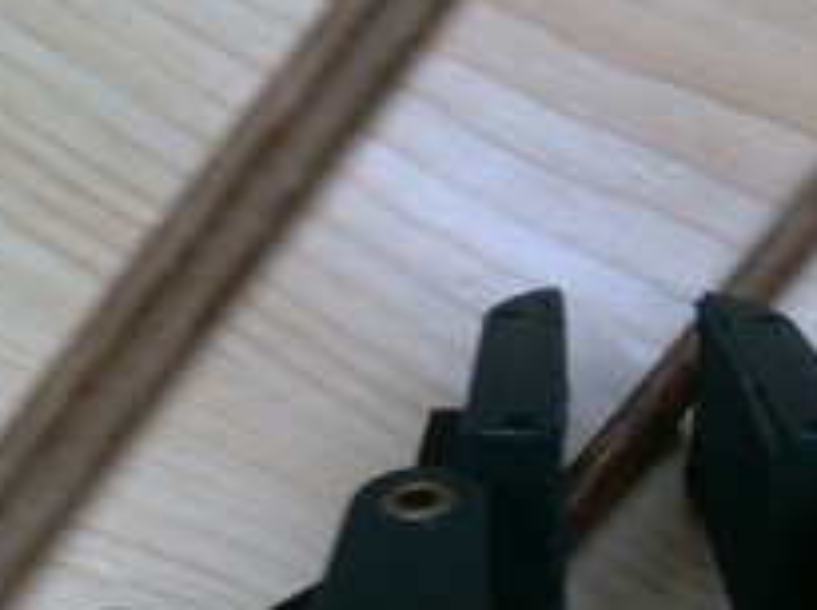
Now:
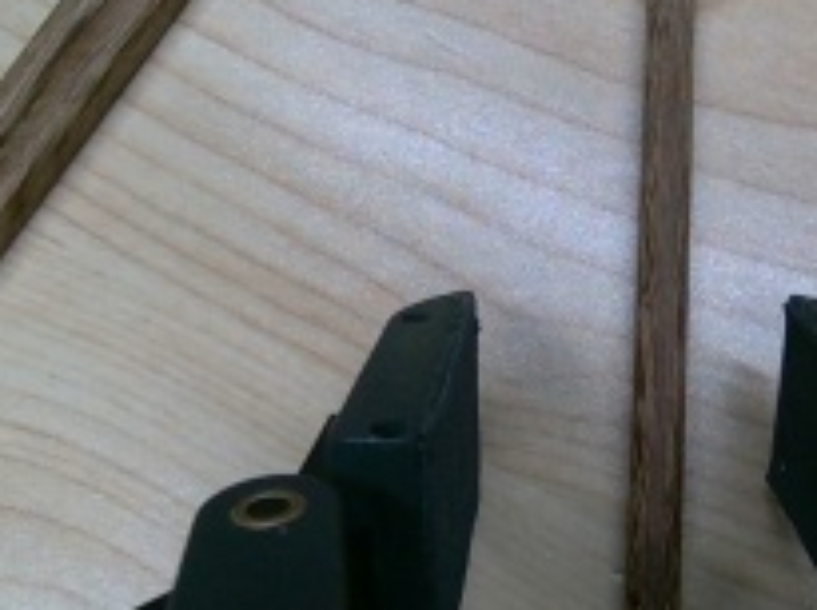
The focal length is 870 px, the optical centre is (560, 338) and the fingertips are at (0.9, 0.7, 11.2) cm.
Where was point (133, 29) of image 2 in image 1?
[325, 138]
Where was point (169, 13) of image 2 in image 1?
[352, 122]
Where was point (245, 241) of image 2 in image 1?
[436, 373]
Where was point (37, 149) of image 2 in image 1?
[225, 262]
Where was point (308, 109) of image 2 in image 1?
[504, 235]
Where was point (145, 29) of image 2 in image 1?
[332, 138]
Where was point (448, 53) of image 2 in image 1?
[646, 185]
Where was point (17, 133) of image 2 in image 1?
[205, 246]
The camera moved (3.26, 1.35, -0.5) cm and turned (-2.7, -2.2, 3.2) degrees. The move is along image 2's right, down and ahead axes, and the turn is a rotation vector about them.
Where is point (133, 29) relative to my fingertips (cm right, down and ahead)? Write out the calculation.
Match in image 1: (325, 138)
Lens distortion: small
Corrected for the turn = (325, 138) rotated by (2.7, 2.2, -3.2) degrees = (346, 109)
Parallax in x = 346 - 133 = 213 px
Pixels from centre = 346 - 560 = -214 px
Depth = (focal length × move right - pixels from centre × move ahead) / parallax = (870 × 3.26 - (-214) × (-0.5)) / 213 = (2836.2 - 107) / 213 = 2729.2 / 213 = 12.8 cm
Right of the camera = (x - centre x) × depth / focal length = (133 - 560) × 12.8 / 870 = -6.3 cm
Down from the camera = (y - centre y) × depth / focal length = (29 - 338) × 12.8 / 870 = -4.5 cm
From the fingertips = (right, down, depth) - fingertips = (-6.3, -4.5, 12.8) - (0.9, 0.7, 11.2) = (-7.2, -5.2, 1.6) cm
Between the fingers? no
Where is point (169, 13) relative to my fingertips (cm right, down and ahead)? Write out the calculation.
Match in image 1: (352, 122)
Lens distortion: small
Corrected for the turn = (352, 122) rotated by (2.7, 2.2, -3.2) degrees = (372, 91)
Parallax in x = 372 - 169 = 203 px
Pixels from centre = 372 - 560 = -188 px
Depth = (focal length × move right - pixels from centre × move ahead) / parallax = (870 × 3.26 - (-188) × (-0.5)) / 203 = (2836.2 - 94) / 203 = 2742.2 / 203 = 13.5 cm
Right of the camera = (x - centre x) × depth / focal length = (169 - 560) × 13.5 / 870 = -6.1 cm
Down from the camera = (y - centre y) × depth / focal length = (13 - 338) × 13.5 / 870 = -5.0 cm
From the fingertips = (right, down, depth) - fingertips = (-6.1, -5.0, 13.5) - (0.9, 0.7, 11.2) = (-7.0, -5.7, 2.3) cm
Between the fingers? no
